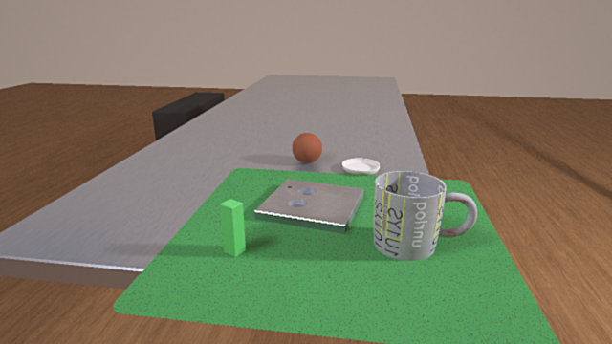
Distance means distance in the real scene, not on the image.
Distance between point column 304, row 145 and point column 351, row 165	93mm
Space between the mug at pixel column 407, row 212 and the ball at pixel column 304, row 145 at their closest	248mm
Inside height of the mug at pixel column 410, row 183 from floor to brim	74mm
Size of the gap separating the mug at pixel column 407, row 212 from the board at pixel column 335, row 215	37mm
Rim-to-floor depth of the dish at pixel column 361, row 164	8mm
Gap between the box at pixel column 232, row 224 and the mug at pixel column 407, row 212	152mm
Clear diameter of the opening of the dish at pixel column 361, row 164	64mm
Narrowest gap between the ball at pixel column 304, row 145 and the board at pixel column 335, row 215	90mm
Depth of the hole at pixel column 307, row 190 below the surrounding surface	10mm
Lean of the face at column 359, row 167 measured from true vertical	85 deg
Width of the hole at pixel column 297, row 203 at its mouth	28mm
